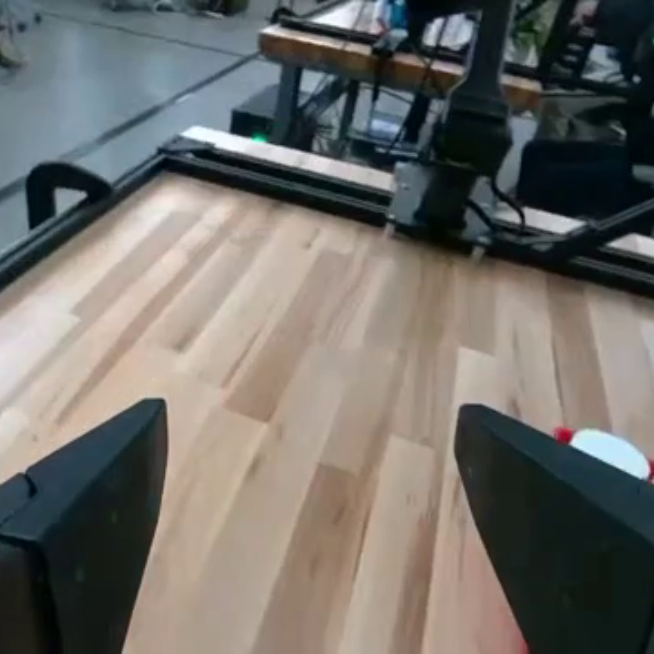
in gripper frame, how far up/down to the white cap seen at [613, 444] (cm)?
13.9 down
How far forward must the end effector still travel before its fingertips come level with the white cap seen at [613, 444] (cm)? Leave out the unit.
22.9
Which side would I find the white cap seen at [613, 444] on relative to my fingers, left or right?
right
